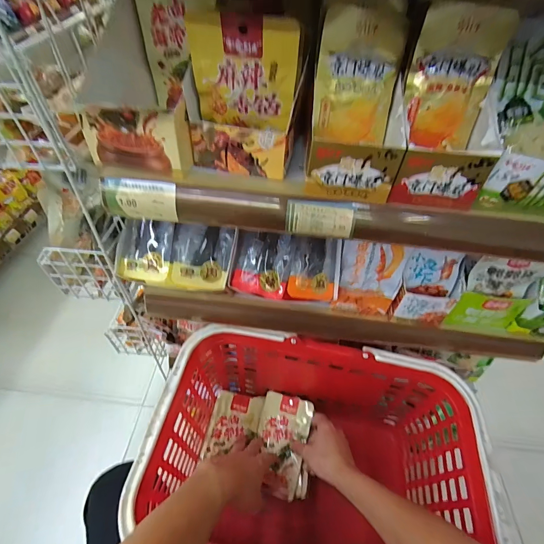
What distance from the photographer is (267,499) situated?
1.879ft

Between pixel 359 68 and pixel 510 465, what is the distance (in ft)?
4.994

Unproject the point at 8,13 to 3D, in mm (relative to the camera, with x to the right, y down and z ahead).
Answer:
(-987, -969, 1205)

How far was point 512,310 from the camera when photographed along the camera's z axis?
44.9 cm

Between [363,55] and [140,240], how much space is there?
328 mm

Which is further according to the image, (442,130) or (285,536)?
(285,536)

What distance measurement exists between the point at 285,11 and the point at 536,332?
0.516 metres

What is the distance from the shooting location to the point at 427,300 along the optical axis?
42.4cm

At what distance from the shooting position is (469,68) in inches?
11.21

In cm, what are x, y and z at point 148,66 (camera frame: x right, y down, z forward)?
(-14.9, -24.8, 38.7)

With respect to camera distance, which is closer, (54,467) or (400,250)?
(400,250)

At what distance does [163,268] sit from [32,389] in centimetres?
115.5

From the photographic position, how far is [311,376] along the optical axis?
25.27 inches

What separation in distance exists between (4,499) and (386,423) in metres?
1.191

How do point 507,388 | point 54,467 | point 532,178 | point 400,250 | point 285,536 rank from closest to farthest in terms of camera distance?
point 532,178
point 400,250
point 285,536
point 54,467
point 507,388

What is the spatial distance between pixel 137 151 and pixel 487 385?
156.9cm

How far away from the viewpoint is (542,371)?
1.363 meters

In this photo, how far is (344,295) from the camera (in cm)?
44.1

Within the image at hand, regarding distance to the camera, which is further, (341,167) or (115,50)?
(115,50)

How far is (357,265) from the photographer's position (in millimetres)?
411

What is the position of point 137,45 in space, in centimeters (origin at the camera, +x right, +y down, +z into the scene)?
(-15.3, -25.8, 36.5)

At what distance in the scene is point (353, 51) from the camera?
0.285m

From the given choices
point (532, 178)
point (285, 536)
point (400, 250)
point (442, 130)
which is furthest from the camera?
point (285, 536)
